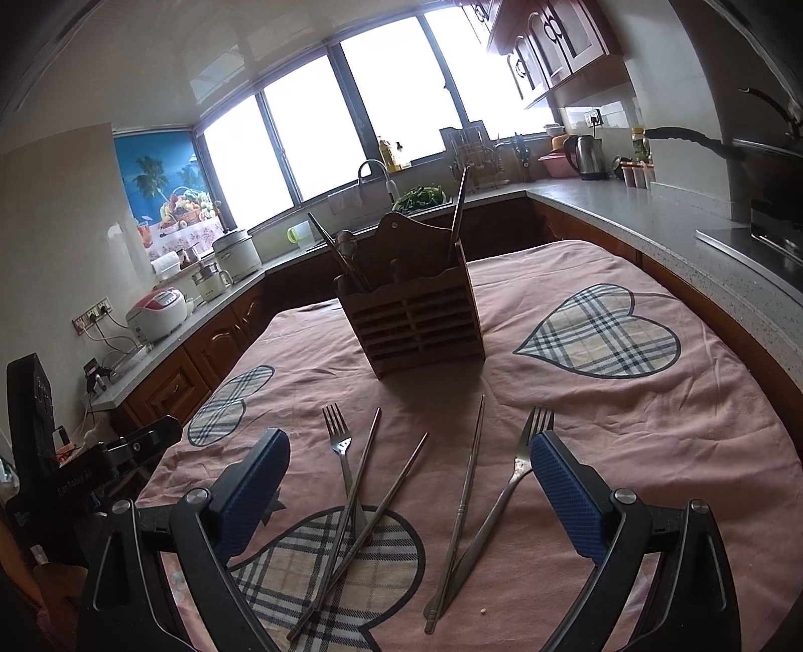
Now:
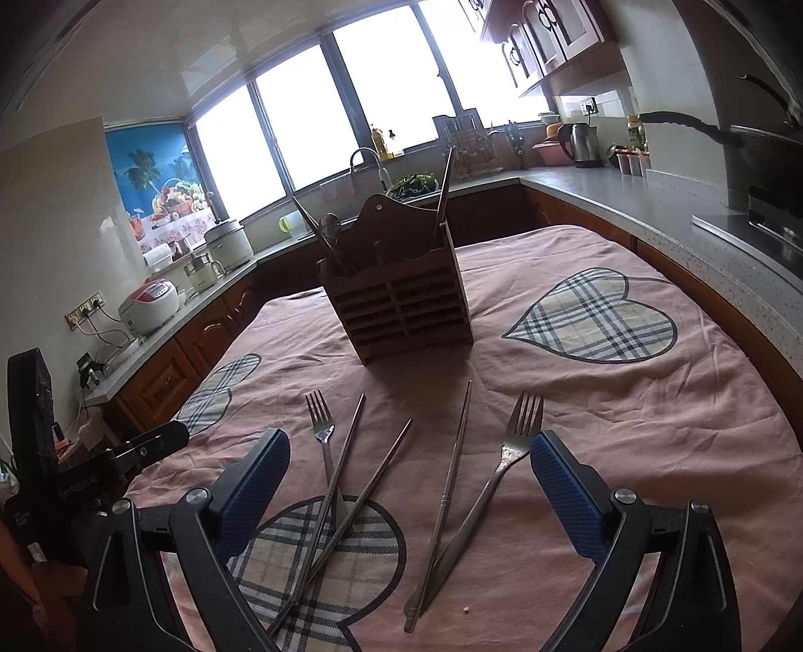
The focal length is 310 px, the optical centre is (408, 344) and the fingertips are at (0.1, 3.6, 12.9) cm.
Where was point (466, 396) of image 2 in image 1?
[480, 410]
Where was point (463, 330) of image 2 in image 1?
[475, 346]
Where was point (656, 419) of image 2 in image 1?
[660, 431]
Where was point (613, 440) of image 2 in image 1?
[619, 451]
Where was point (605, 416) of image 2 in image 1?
[611, 428]
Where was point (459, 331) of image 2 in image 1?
[472, 347]
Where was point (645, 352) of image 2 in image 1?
[650, 367]
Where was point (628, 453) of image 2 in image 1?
[633, 463]
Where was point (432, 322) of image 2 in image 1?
[446, 338]
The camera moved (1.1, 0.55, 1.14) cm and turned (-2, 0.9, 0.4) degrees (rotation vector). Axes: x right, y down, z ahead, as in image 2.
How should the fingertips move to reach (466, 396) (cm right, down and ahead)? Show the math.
In image 1: (480, 410)
Lens distortion: small
With the camera's turn undone = (480, 410) rotated by (2, -0.9, -0.4) degrees = (475, 398)
Disparity in x = 475 - 466 = 9 px, too small to triangulate
Estimated depth ≈ 27.4 cm
Right of the camera ≈ 5.3 cm
Down from the camera ≈ 4.7 cm
From the fingertips = (right, down, depth) - fingertips = (5.3, 4.7, 27.4) - (0.1, 3.6, 12.9) = (5.2, 1.1, 14.5) cm
Between the fingers? no
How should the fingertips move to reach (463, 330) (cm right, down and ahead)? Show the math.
In image 1: (475, 346)
Lens distortion: small
With the camera's turn undone = (475, 346) rotated by (2, -0.9, -0.4) degrees = (470, 335)
Disparity in x = 470 - 463 = 7 px, too small to triangulate
Estimated depth ≈ 34.1 cm
Right of the camera = (x - centre x) · depth / focal length = (463 - 408) · 34.1 / 310 = 6.0 cm
Down from the camera = (y - centre y) · depth / focal length = (330 - 344) · 34.1 / 310 = -1.5 cm
From the fingertips = (right, down, depth) - fingertips = (6.0, -1.5, 34.1) - (0.1, 3.6, 12.9) = (5.9, -5.1, 21.2) cm
Between the fingers? no
